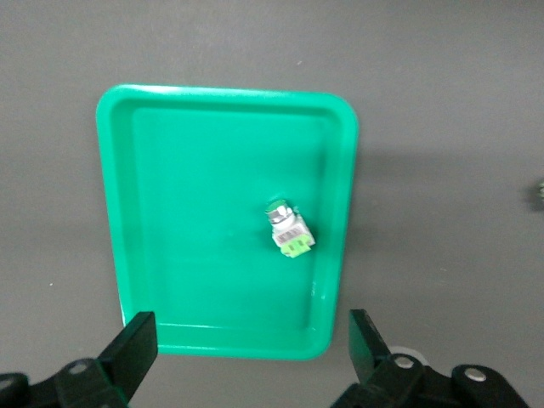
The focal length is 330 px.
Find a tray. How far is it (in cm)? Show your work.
Location: (128, 212)
Edges: (108, 217), (346, 228)
Size in pixels = √((346 − 108)² + (228 − 217)²) = 238 px
True size ≈ 26.3 cm
Depth = focal length × true size / size in pixels = 330 × 26.3 / 238 = 36.5 cm
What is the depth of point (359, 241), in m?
0.402
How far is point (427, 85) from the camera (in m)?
0.340
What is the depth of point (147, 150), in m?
0.365
